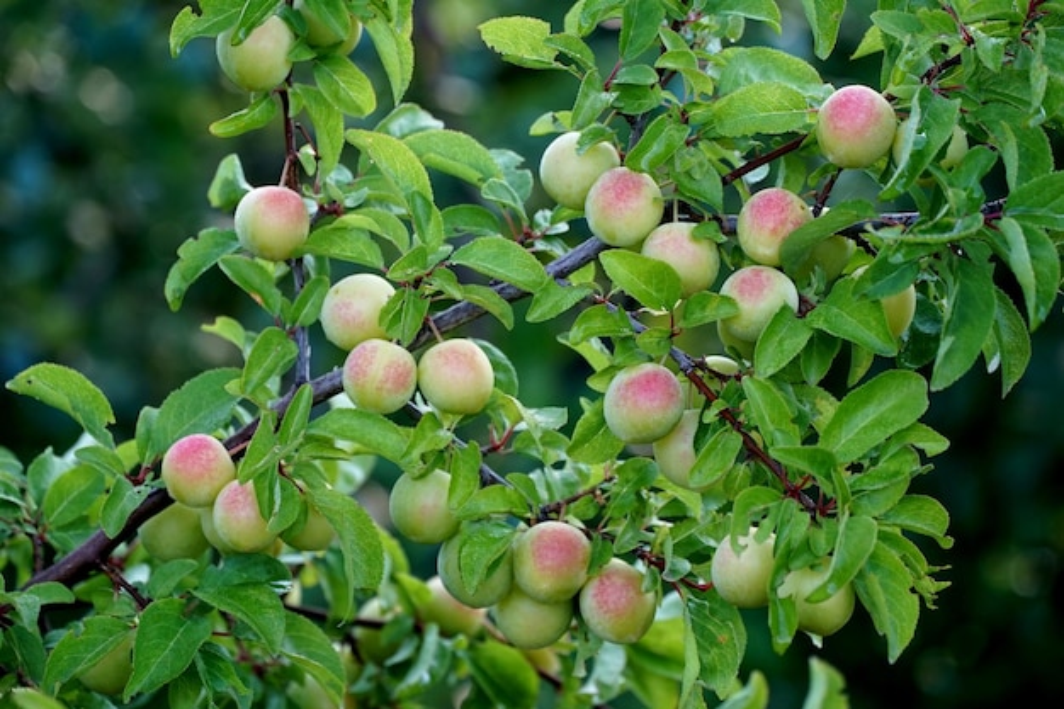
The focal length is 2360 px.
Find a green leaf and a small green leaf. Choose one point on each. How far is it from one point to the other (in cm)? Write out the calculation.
Green leaf: pixel (964, 322), depth ≈ 79.6 cm
Small green leaf: pixel (874, 414), depth ≈ 81.1 cm
Offset across the image ≈ 4.2 cm
Depth offset = 81.1 - 79.6 = 1.5 cm
Distance = sqrt(offset across the image^2 + depth offset^2) = sqrt(4.2^2 + 1.5^2) = 4.5 cm
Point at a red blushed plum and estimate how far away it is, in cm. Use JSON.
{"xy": [617, 604], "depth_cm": 89.0}
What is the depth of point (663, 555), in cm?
89.4
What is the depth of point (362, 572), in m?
0.876
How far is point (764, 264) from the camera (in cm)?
84.7
